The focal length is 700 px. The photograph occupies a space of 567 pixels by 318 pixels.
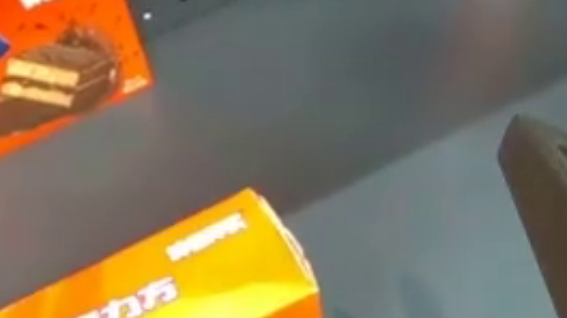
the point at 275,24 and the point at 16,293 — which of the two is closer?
the point at 16,293

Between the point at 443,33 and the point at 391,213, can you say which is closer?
the point at 391,213

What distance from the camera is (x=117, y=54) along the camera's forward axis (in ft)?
1.225

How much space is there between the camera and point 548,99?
366mm

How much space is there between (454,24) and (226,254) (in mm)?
253

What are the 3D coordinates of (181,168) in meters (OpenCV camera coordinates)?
(-0.052, 0.005, 0.357)

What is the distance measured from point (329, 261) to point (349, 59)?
128 millimetres

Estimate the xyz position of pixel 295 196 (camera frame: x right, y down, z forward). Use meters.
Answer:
(0.005, 0.018, 0.340)

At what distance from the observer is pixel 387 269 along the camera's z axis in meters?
0.312

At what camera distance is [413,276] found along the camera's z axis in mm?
309

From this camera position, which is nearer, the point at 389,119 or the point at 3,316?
the point at 3,316

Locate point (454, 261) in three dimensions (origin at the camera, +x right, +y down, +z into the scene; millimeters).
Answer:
(71, 43, 312)

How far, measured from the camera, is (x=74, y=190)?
1.165 feet

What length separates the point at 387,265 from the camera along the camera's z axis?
31.3cm

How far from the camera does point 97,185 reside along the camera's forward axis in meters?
0.356

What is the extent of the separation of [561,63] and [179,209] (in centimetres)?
20.6

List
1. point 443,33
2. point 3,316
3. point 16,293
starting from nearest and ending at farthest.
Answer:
point 3,316 → point 16,293 → point 443,33

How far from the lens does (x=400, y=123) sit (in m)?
0.363

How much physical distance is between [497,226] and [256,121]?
0.417 feet

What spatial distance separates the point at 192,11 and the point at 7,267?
191 millimetres

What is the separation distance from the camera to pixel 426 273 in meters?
0.309

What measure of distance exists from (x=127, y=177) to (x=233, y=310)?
18.1 centimetres

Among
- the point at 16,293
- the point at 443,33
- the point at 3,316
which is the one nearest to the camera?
the point at 3,316
